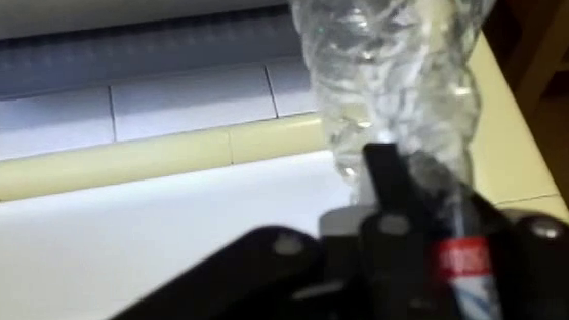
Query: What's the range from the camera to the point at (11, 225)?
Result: About 50.2 cm.
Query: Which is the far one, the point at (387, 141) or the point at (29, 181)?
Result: The point at (29, 181), I'd say.
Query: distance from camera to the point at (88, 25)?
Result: Close to 47.5 cm.
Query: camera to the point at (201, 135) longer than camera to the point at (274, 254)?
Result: Yes
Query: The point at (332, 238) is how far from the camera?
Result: Roughly 13.4 cm from the viewpoint.
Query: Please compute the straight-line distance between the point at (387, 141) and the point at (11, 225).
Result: Straight line: 40.0 cm.
